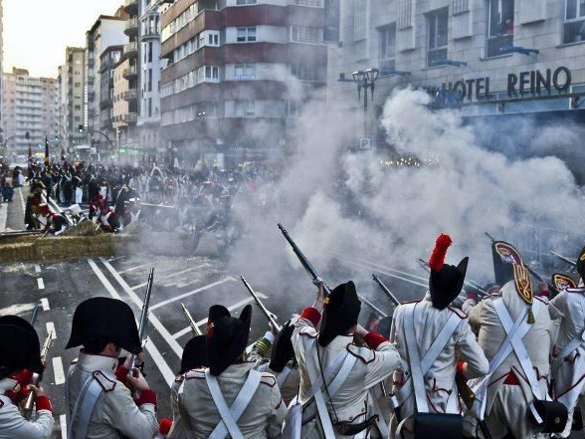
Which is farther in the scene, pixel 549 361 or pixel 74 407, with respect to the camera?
pixel 549 361

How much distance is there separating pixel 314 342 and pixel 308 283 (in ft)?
27.0

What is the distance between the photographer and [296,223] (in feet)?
50.1

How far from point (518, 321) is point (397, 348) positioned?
0.99 m

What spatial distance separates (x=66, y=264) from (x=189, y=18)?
35.4m

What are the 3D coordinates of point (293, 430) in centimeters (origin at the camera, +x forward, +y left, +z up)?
(418, -1, -133)

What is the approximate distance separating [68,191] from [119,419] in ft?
93.3

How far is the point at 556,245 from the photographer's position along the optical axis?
1164cm

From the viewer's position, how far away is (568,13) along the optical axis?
677 inches

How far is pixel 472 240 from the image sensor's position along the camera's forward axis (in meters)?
12.5

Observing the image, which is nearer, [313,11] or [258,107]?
[313,11]

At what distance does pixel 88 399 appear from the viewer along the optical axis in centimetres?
348

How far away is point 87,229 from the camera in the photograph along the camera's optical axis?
16.9 metres

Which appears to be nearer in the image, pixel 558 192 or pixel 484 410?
pixel 484 410

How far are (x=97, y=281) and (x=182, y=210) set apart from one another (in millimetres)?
6180

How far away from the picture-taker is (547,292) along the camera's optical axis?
6011 mm

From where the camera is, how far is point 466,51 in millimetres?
20328

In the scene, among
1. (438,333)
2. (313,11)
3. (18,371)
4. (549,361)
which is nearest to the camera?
(18,371)

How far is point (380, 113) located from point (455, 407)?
65.9 ft

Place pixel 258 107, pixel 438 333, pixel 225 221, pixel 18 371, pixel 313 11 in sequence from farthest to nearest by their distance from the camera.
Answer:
pixel 258 107
pixel 313 11
pixel 225 221
pixel 438 333
pixel 18 371

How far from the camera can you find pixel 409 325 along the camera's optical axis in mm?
4407

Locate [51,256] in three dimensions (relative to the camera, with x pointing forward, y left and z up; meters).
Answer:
(16.29, 5.89, -0.90)

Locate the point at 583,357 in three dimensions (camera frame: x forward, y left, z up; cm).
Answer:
(514, -230, -109)
